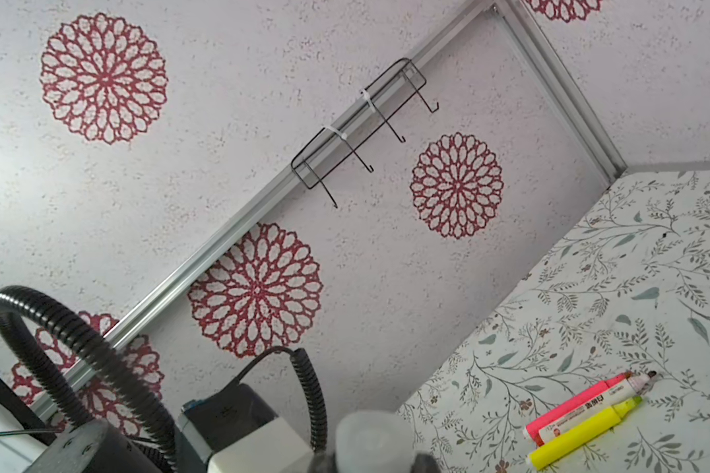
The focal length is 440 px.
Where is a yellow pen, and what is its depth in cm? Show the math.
Position in the image: (593, 427)
Opposite edges: (531, 464), (641, 398)
Apparent span = sqrt((641 - 531)^2 + (464 - 398)^2) = 128 px
Real span ≈ 11.9 cm
Distance from the camera = focal length * real span / apparent span = 440 * 11.9 / 128 = 40.9 cm
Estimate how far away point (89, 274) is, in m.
0.65
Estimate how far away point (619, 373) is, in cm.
45.8
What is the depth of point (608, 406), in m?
0.42
